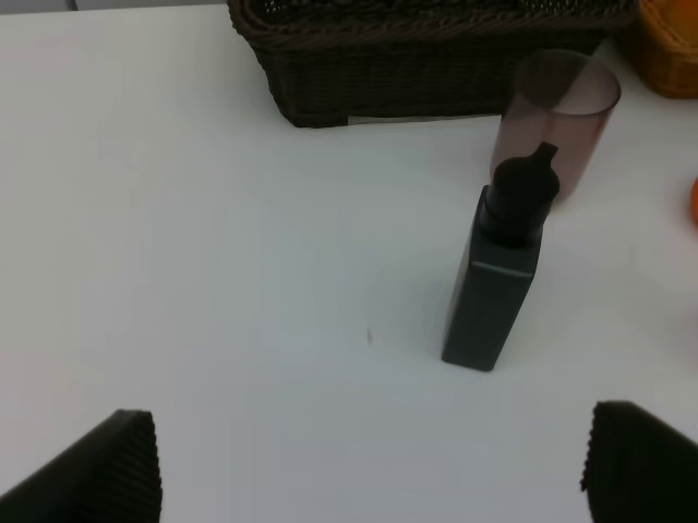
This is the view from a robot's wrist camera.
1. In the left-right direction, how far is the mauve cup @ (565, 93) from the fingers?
right: 5.7 inches
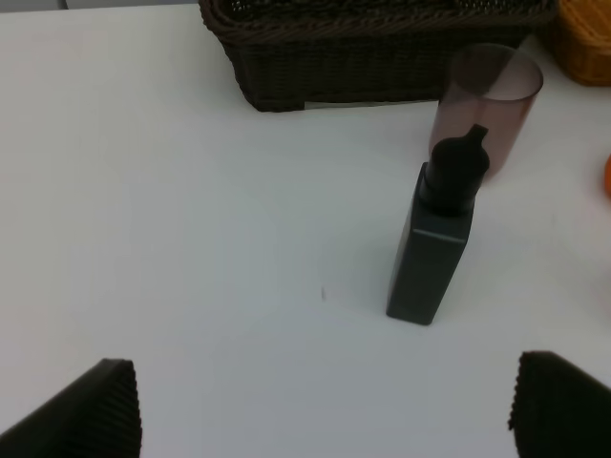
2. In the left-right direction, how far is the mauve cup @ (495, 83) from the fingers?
right: 5.7 inches
